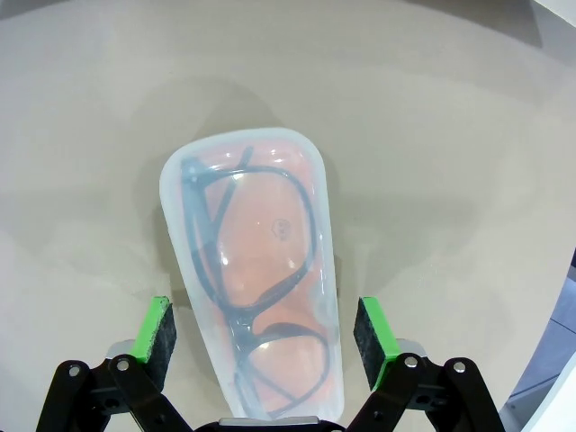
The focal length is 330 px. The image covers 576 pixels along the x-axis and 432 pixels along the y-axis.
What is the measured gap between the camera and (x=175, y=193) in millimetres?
131

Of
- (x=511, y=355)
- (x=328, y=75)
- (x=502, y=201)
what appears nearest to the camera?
(x=328, y=75)

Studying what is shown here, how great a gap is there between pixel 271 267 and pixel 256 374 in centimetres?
6.3

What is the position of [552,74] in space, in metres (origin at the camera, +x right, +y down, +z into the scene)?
(0.162, -0.091, 0.137)

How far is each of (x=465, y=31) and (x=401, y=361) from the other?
153 millimetres

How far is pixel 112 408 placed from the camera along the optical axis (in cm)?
8.6

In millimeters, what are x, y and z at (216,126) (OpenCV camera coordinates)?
(-30, -40, 130)

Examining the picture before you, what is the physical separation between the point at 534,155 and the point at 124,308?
0.25 m

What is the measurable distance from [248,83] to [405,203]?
9.2 cm

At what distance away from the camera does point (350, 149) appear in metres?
0.14

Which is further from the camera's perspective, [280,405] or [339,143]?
[280,405]

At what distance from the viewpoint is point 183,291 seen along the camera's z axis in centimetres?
15.3

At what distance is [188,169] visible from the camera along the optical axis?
0.420 feet

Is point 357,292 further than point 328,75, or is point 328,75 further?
point 357,292

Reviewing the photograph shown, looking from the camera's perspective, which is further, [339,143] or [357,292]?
[357,292]

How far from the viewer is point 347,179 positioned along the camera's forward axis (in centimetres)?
14.4

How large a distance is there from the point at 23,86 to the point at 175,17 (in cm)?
8.2

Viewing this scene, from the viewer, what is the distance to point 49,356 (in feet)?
0.52

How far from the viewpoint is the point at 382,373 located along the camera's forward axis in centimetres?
10.2

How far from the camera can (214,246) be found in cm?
13.8

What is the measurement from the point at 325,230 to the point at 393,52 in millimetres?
88

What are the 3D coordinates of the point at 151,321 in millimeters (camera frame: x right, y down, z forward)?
(-53, 38, 115)

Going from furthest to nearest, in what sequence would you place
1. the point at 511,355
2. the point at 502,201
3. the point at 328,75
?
the point at 511,355, the point at 502,201, the point at 328,75
